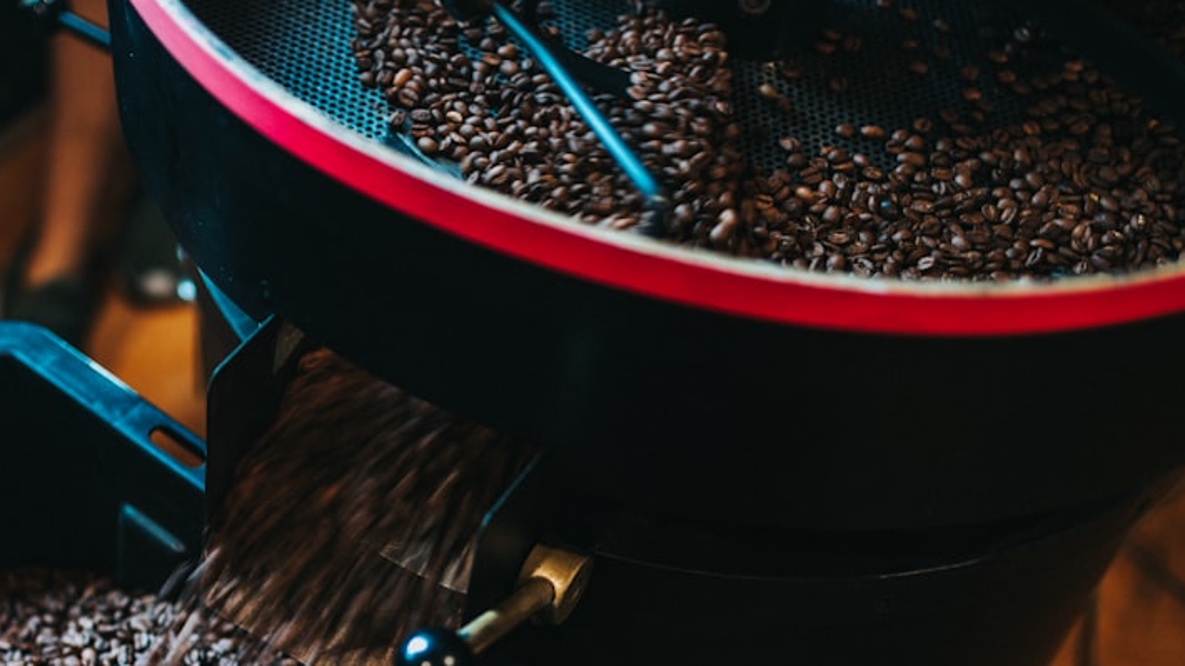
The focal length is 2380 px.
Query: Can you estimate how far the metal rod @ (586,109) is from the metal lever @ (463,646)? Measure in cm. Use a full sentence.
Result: The actual distance between the metal lever @ (463,646) and the metal rod @ (586,109) is close to 26.2 centimetres.
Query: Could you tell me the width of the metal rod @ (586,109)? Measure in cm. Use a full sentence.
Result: To fit around the metal rod @ (586,109), the fingers should spread 1.0 centimetres.
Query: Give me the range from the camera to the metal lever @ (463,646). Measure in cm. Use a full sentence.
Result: The estimated depth of the metal lever @ (463,646) from the camera is 114.9 centimetres.
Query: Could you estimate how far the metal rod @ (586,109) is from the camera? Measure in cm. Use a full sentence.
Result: The metal rod @ (586,109) lies at roughly 112.9 centimetres from the camera.
